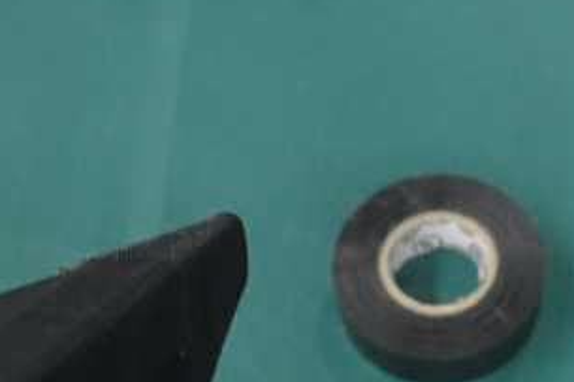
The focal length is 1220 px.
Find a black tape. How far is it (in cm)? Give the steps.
Location: (463, 345)
Edges: (335, 279), (542, 279)
Apparent span = 542 − 335 = 207 px
Real span ≈ 6.5 cm
Distance from the camera = focal length × real span / apparent span = 1220 × 6.5 / 207 = 38.3 cm
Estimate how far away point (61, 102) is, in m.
0.441
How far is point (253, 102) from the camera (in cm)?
44.2
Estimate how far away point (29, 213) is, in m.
0.413
